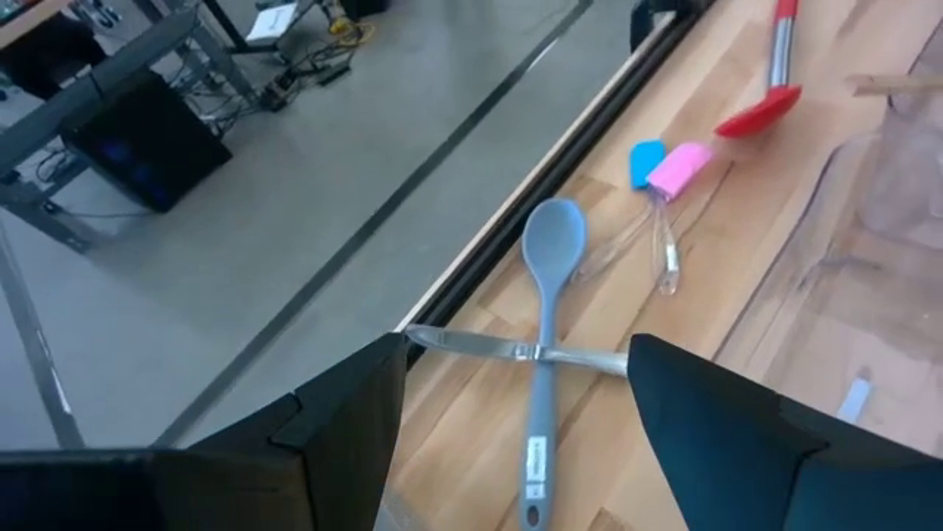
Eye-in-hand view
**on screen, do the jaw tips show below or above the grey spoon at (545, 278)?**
In the image, the jaw tips are below the grey spoon at (545, 278).

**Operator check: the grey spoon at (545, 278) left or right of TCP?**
Right for the grey spoon at (545, 278).

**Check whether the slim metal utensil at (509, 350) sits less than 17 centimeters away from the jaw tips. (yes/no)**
No.

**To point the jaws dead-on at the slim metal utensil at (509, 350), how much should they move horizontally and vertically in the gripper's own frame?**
Go 14 millimeters right and 124 millimeters down.

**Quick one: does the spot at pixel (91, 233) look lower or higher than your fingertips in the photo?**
In the photo, the spot at pixel (91, 233) appears higher than the fingertips.

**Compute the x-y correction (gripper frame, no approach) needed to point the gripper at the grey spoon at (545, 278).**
It's 47 millimeters right and 87 millimeters down.

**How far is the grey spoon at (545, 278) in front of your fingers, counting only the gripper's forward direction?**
Around 276 millimeters forward.

